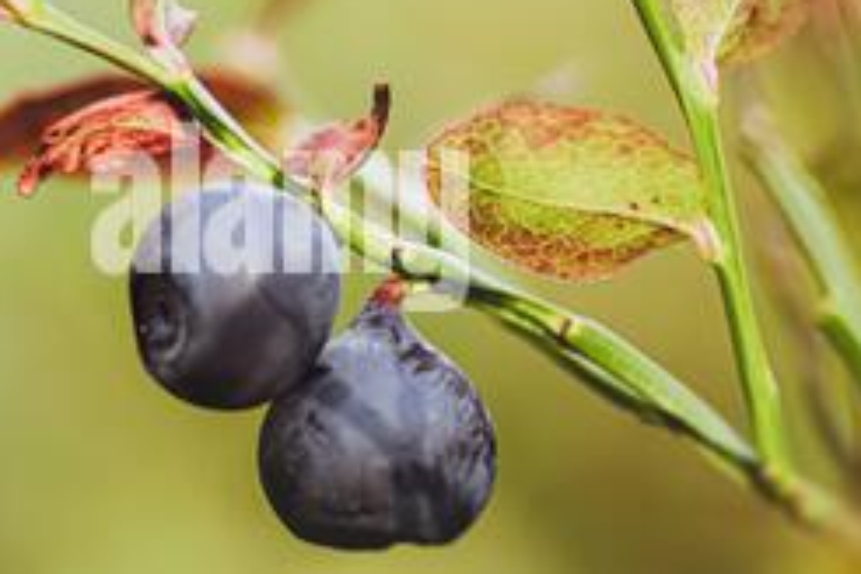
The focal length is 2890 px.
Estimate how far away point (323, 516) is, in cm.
11.5
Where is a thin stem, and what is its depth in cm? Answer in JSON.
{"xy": [715, 183], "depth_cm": 10.7}
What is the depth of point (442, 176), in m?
0.109
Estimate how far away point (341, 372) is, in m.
0.114
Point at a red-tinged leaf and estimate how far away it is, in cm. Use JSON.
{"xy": [85, 92], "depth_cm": 12.1}
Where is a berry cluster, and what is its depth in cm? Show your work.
Pixel: (320, 390)
Edge pixels: (162, 211), (463, 530)
Span in pixels = √((463 - 162)² + (530 - 211)²) = 439 px
Real span ≈ 1.7 cm
Depth = focal length × real span / span in pixels = 2890 × 1.7 / 439 = 11.2 cm
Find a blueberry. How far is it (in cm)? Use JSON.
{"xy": [379, 442], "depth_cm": 11.3}
